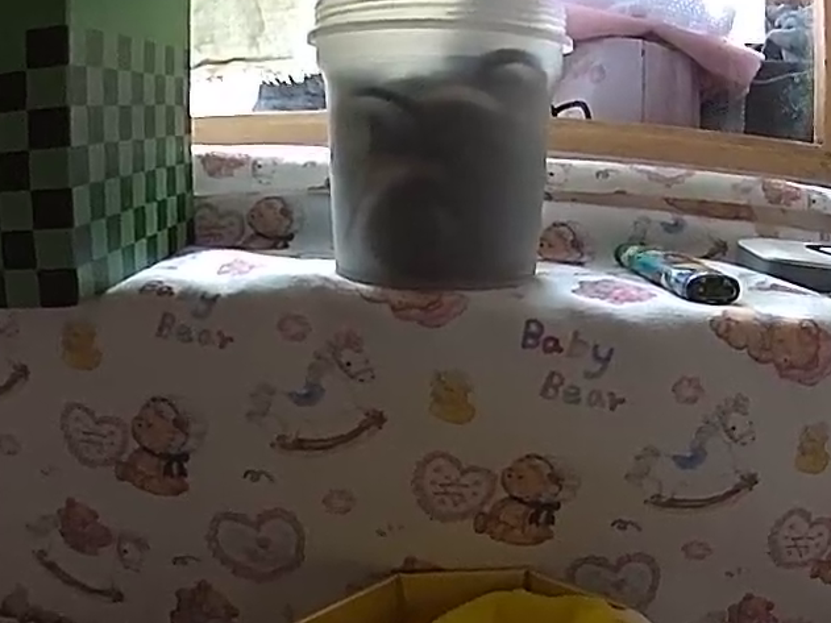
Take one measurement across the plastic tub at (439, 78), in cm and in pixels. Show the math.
Real span ~ 7.6 cm
Opposite edges: (329, 138), (545, 138)
Apparent span = 545 - 329 = 216 px
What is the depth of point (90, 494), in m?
0.29
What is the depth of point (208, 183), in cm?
35.9
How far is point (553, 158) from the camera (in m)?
0.36
